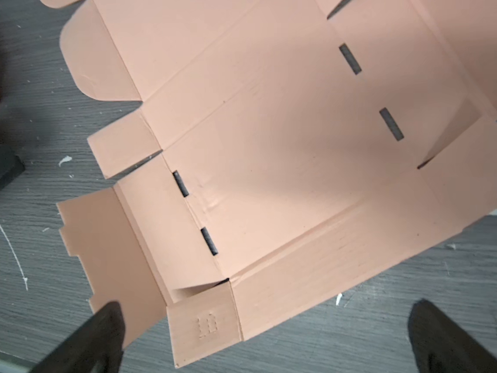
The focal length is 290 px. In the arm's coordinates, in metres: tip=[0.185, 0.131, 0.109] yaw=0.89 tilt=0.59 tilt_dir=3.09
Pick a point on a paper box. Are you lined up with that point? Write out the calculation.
Paper box: at (324, 129)
Going straight down, the gripper lands at: (321, 233)
Gap right in the image ≈ 0.002 m
Gap up in the image ≈ 0.062 m
Image right, in the arm's axes = (cos(yaw), sin(yaw)) = (cos(0.89), sin(0.89)) = (0.629, 0.777)
Image up, in the arm's axes = (-sin(yaw), cos(yaw)) = (-0.777, 0.629)
Move = gap right × image right + gap up × image up = 0.002 × (0.629, 0.777) + 0.062 × (-0.777, 0.629) = (-0.047, 0.041) m
New position = tip + move = (0.185, 0.131) + (-0.047, 0.041) = (0.138, 0.172) m
Length of the move = √((-0.047)² + 0.041²) = 0.062 m
Lined up (within 0.02 m)? 0.062 ≥ 0.02, so no
